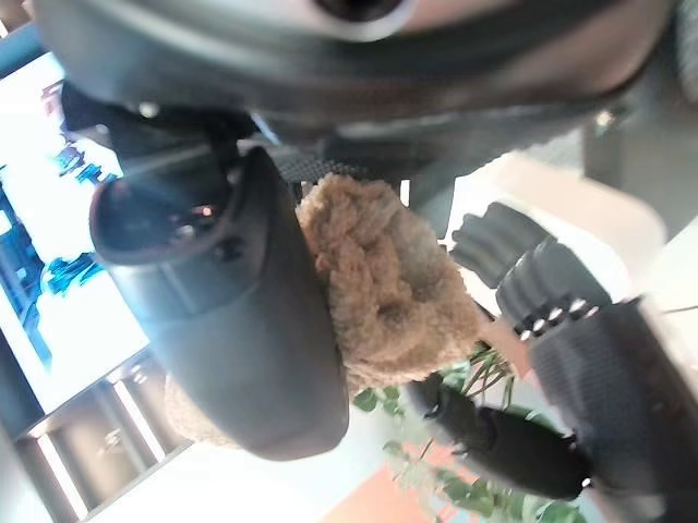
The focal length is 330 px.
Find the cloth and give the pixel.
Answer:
(382, 284)

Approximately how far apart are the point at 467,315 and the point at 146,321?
0.267 ft

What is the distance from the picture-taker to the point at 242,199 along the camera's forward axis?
58 mm

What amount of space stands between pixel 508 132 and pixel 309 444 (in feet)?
0.280

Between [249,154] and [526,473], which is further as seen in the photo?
[526,473]

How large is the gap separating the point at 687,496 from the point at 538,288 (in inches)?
4.92

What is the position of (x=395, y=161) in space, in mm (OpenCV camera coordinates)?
(10, -24, 73)

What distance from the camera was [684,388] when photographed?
16.6 cm

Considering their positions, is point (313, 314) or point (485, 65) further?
point (313, 314)

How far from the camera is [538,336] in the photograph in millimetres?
218

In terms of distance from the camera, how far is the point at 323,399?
8.3 centimetres

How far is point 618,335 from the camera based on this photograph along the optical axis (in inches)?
7.18

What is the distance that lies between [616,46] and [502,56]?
1.5cm

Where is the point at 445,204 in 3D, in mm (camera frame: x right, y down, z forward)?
(31, -22, 106)

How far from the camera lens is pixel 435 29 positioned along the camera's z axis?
0.042 m

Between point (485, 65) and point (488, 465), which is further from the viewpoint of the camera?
point (488, 465)

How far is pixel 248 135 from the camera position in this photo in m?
0.061

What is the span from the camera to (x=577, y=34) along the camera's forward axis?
0.043 meters
